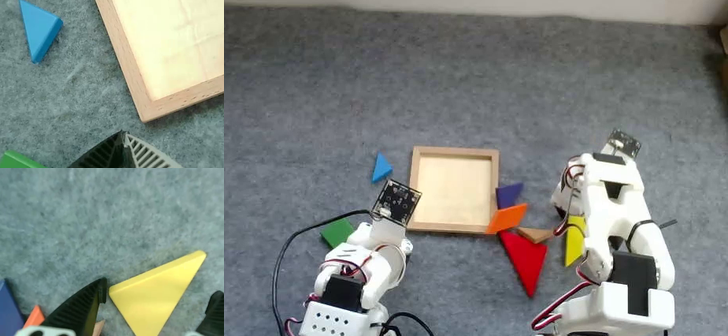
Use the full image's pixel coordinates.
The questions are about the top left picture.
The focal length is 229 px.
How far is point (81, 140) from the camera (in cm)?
14.3
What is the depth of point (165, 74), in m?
0.139
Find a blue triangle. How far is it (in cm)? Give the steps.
Position in the image: (39, 28)
Edges: (25, 32), (62, 24)
Size in pixels = √((62 − 25)² + (32 − 24)²) = 38 px
True size ≈ 2.4 cm
Depth = focal length × true size ÷ size in pixels = 229 × 2.4 ÷ 38 = 14.5 cm
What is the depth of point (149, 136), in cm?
13.7
